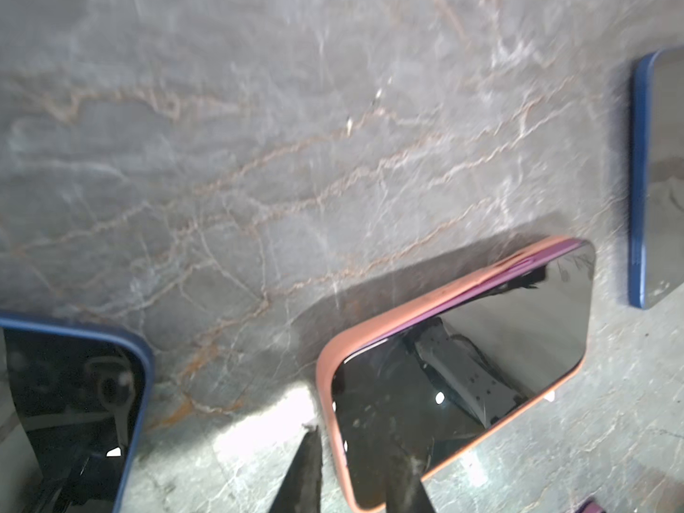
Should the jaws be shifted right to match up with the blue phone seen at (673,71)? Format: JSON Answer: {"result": true}
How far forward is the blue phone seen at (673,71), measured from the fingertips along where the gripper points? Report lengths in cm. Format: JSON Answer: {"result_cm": 14.1}
